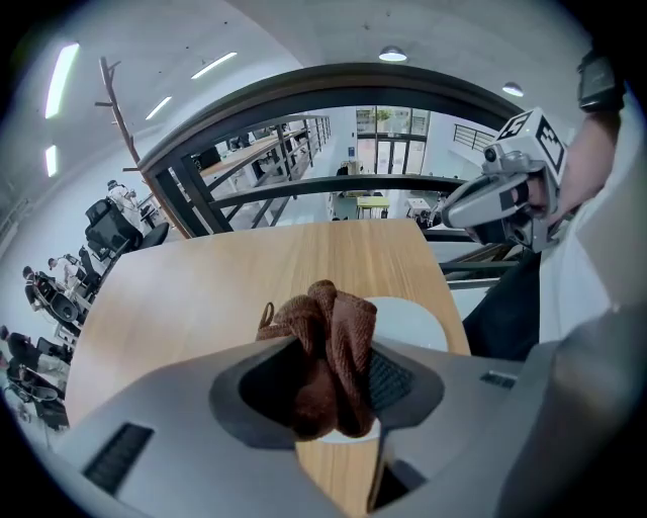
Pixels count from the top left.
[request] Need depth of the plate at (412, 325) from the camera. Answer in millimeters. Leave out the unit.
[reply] 158
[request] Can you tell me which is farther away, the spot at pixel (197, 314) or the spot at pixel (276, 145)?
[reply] spot at pixel (276, 145)
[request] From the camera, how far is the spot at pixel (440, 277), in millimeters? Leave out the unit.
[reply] 193
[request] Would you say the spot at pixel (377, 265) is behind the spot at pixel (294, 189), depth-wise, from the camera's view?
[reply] No.
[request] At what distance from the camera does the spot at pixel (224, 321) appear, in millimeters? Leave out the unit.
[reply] 193
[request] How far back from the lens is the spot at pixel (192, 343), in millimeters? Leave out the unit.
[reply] 170
